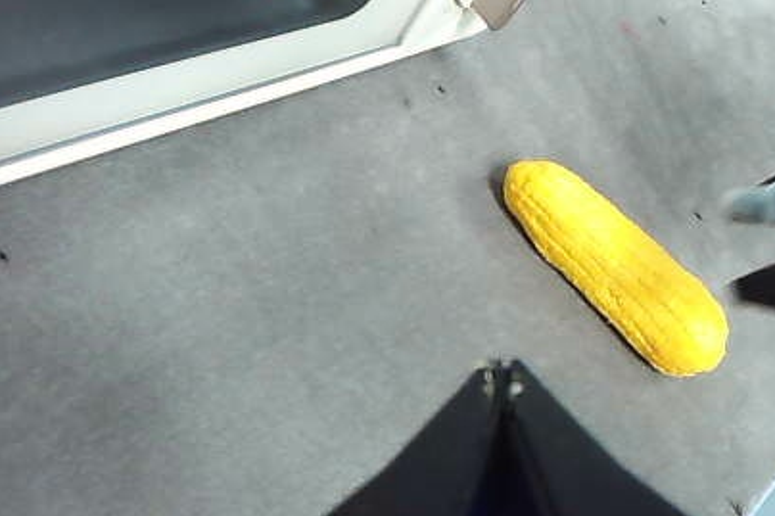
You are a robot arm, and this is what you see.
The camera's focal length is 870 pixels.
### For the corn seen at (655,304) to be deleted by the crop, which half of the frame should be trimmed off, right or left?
Right.

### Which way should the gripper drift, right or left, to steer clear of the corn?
Left.

